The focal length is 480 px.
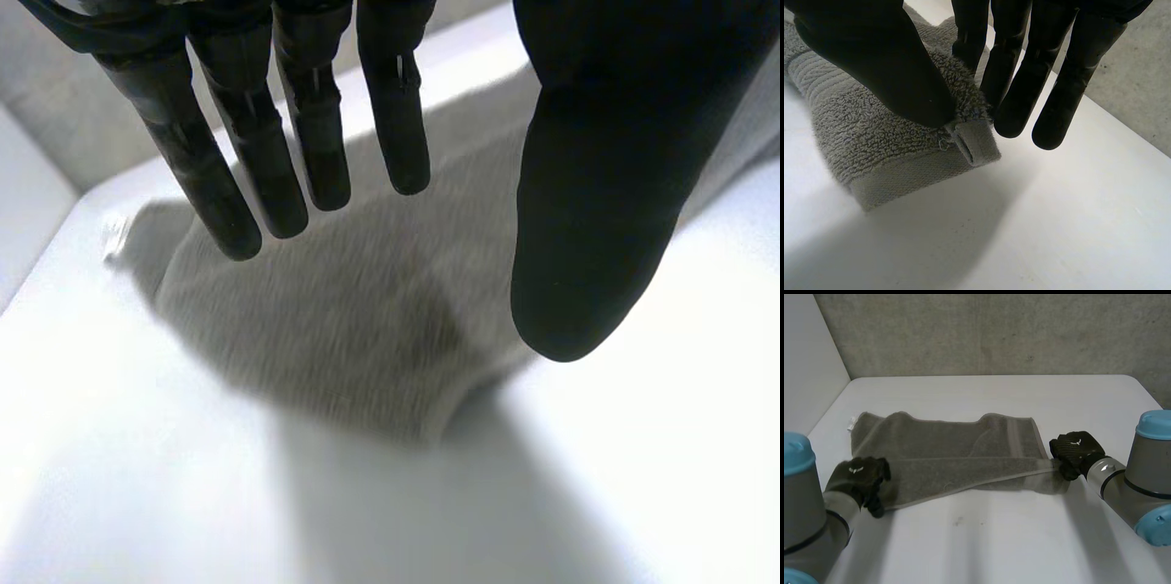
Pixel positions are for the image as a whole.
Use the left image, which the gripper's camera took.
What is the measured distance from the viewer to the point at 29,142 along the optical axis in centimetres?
64.8

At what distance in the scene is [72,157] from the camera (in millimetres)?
687

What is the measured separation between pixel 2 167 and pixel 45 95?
0.128 metres

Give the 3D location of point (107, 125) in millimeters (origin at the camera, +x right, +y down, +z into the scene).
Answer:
(-406, -243, 676)

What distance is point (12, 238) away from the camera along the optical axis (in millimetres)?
534

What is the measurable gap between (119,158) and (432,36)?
1.643ft

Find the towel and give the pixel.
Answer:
(355, 317)

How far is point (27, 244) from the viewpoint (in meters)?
0.552

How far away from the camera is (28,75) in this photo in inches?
24.54

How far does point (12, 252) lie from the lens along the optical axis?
0.524 m

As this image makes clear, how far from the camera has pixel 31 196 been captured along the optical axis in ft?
1.976

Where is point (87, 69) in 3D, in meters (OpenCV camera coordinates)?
(-0.406, -0.304, 0.636)

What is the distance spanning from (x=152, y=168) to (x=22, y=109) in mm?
176

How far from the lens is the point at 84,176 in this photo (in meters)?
0.703
